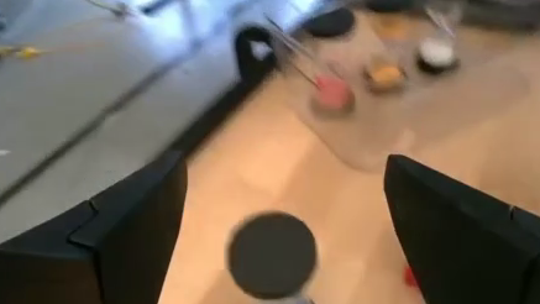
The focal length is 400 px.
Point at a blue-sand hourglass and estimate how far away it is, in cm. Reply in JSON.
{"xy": [272, 252], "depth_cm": 20.0}
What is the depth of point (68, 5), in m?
3.059
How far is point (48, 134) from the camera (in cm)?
185.3
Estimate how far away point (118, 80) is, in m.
2.123
